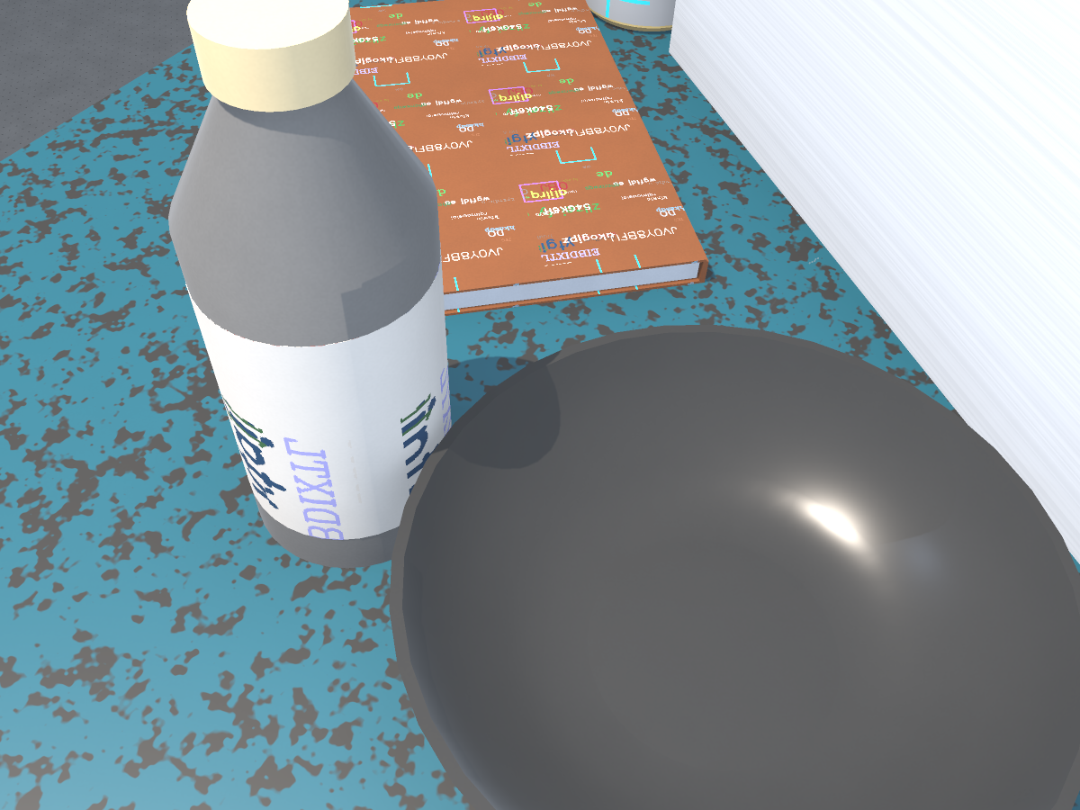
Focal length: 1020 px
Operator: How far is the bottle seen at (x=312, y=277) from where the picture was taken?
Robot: about 20.9 cm
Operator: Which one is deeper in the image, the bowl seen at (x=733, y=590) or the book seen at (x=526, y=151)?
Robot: the book
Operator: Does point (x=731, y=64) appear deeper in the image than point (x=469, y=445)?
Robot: yes
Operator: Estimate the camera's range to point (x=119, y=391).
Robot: about 33.1 cm
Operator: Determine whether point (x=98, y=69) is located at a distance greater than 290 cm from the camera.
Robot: no
